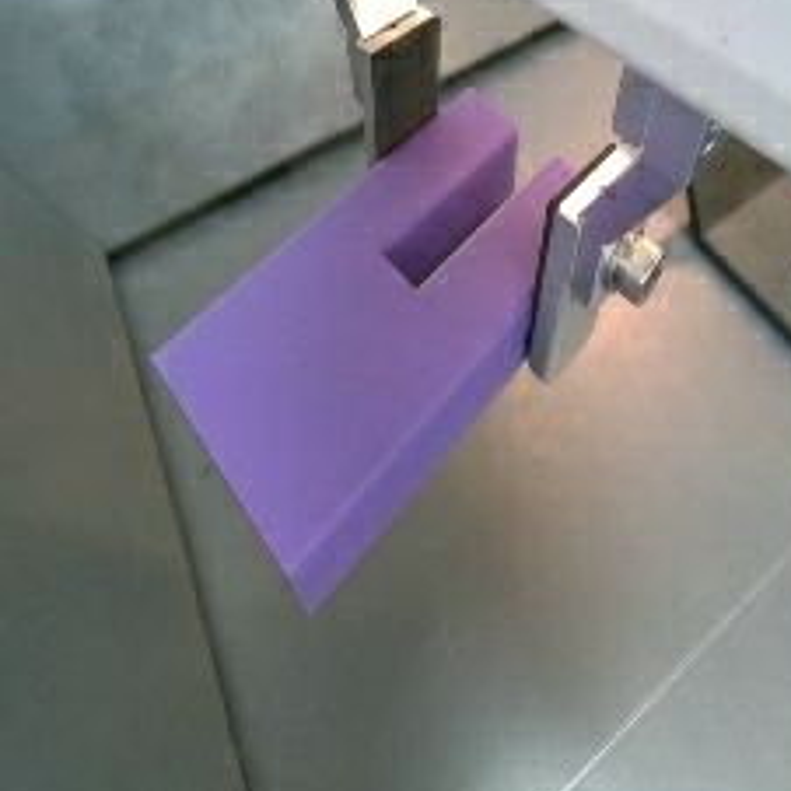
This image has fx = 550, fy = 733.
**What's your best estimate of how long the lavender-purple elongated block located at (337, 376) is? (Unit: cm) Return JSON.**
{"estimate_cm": 10.4}

